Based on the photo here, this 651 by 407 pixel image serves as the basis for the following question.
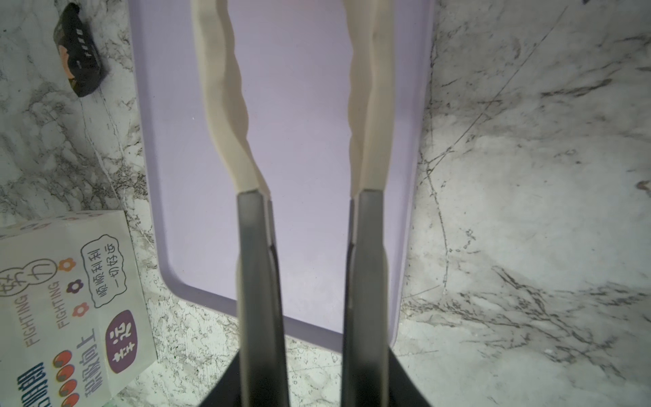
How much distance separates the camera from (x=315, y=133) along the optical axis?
0.604 ft

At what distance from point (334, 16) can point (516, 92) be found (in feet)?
0.422

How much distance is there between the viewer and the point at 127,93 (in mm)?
258

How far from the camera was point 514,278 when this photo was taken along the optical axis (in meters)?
0.159

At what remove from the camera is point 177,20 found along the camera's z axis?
0.699 feet

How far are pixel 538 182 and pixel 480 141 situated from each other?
42 millimetres

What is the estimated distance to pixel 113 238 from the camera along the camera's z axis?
284 mm

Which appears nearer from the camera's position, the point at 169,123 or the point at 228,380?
the point at 228,380

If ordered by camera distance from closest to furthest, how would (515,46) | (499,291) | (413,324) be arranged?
(515,46)
(499,291)
(413,324)

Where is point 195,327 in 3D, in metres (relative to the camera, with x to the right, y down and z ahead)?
(-0.153, 0.157, 0.289)

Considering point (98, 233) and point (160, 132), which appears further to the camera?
point (98, 233)

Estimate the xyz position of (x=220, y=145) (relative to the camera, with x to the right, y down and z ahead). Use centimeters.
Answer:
(-3.0, -1.5, 7.2)

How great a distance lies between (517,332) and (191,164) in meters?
0.310

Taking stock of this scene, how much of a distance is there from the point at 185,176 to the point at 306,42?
0.174 metres

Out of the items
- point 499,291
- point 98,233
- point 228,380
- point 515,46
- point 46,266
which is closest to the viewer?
point 228,380

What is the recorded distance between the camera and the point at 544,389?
16.5 cm

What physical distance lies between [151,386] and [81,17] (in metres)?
0.479

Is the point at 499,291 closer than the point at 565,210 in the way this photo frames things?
No

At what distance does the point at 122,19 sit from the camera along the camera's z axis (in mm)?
241

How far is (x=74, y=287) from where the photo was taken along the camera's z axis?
0.807 ft

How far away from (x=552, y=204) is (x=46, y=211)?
62.7 centimetres

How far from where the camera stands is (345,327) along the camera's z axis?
0.225 ft

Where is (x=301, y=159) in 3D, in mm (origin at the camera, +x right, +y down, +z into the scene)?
(-12, -29, 192)
